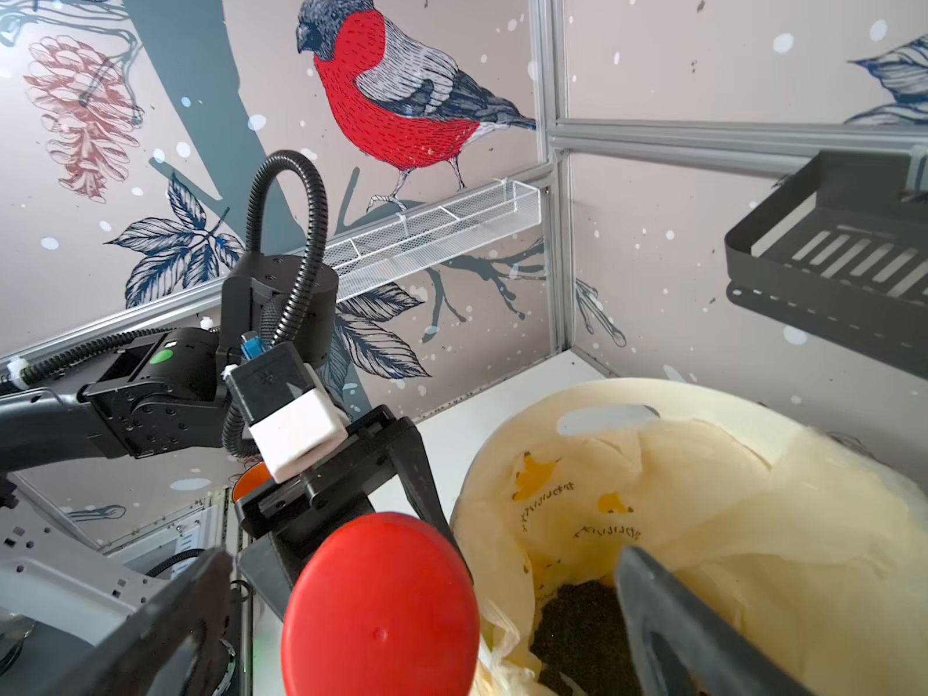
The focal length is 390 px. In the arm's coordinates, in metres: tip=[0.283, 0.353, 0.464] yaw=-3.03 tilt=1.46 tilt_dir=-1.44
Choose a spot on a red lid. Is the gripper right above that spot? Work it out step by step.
Red lid: pixel (381, 627)
Going straight down, the gripper lands at: (454, 663)
Offset right in the image ≈ -0.021 m
Offset up in the image ≈ 0.006 m
Image right, in the arm's axes = (cos(yaw), sin(yaw)) = (cos(-3.03), sin(-3.03)) = (-0.994, -0.111)
Image up, in the arm's axes = (-sin(yaw), cos(yaw)) = (0.111, -0.994)
Move = offset right × image right + offset up × image up = -0.021 × (-0.994, -0.111) + 0.006 × (0.111, -0.994) = (0.022, -0.004) m
Target = tip + move = (0.283, 0.353) + (0.022, -0.004) = (0.305, 0.349) m
Length of the move = √(0.022² + (-0.004)²) = 0.022 m
Lined up (within 0.02 m)? 0.022 ≥ 0.02, so no
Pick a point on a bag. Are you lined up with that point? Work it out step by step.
Bag: pixel (803, 537)
Going straight down, the gripper lands at: (454, 663)
Offset right in the image ≈ 0.225 m
Offset up in the image ≈ 0.106 m
Image right, in the arm's axes = (cos(yaw), sin(yaw)) = (cos(-3.03), sin(-3.03)) = (-0.994, -0.111)
Image up, in the arm's axes = (-sin(yaw), cos(yaw)) = (0.111, -0.994)
Move = offset right × image right + offset up × image up = 0.225 × (-0.994, -0.111) + 0.106 × (0.111, -0.994) = (-0.212, -0.130) m
Target = tip + move = (0.283, 0.353) + (-0.212, -0.130) = (0.071, 0.223) m
Length of the move = √((-0.212)² + (-0.130)²) = 0.249 m
Lined up (within 0.02 m)? 0.249 ≥ 0.02, so no
